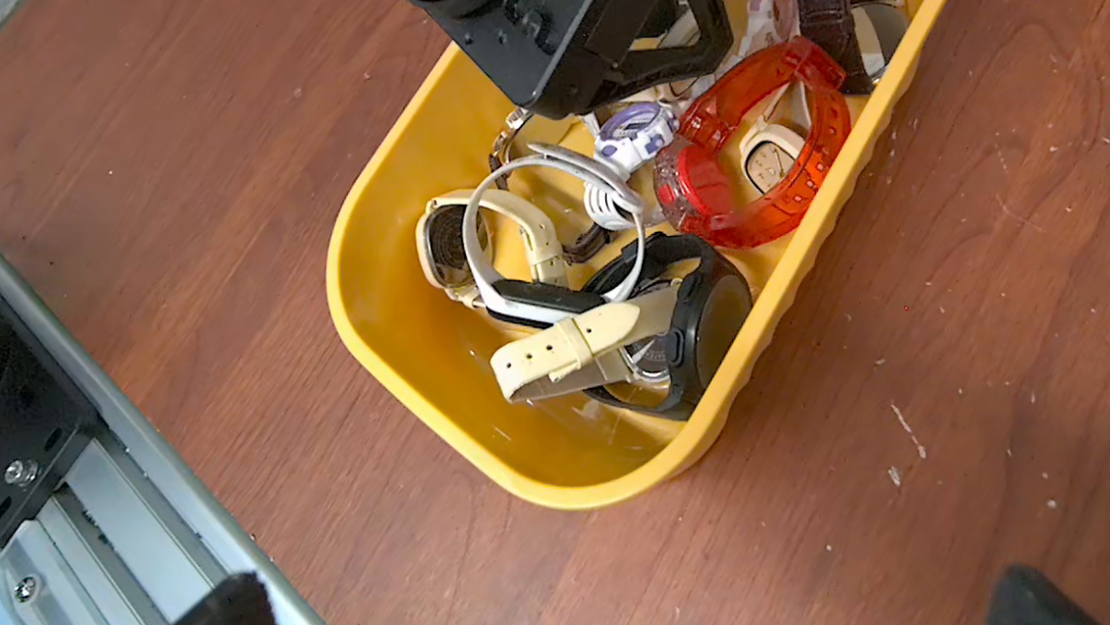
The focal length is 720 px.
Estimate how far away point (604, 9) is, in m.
0.200
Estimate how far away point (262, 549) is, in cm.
30.6
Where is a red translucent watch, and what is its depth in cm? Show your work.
Pixel: (694, 185)
Edge pixels: (698, 234), (821, 50)
Apparent span = √((821 − 698)² + (234 − 50)²) = 221 px
True span ≈ 7.8 cm
Distance = focal length × true span / apparent span = 720 × 7.8 / 221 = 25.4 cm
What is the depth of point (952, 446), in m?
0.244
